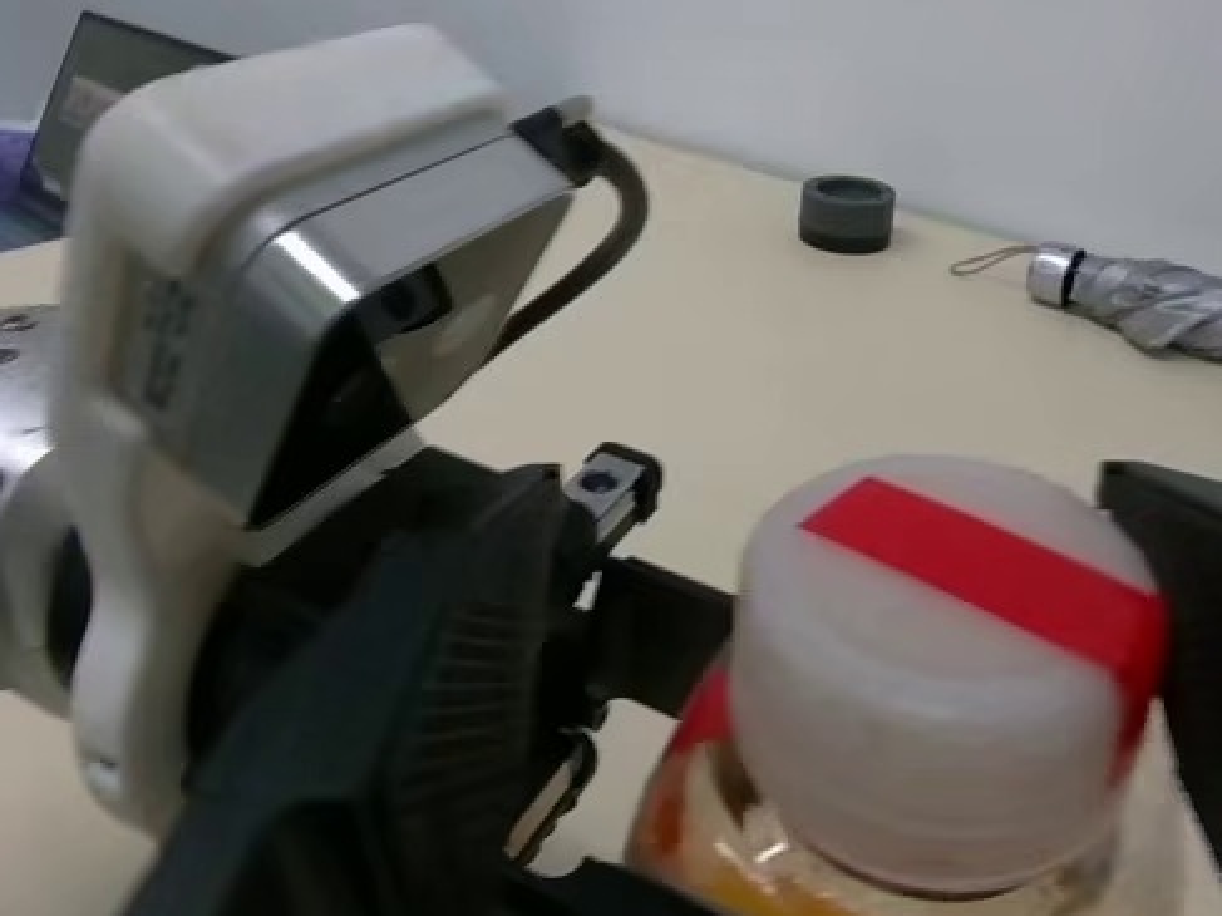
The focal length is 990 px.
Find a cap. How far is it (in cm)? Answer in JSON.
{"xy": [952, 628], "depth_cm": 8.2}
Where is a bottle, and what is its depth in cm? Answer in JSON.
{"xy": [912, 784], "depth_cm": 8.4}
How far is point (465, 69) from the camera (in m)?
0.122
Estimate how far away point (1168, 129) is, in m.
0.624
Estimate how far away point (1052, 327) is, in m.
0.580
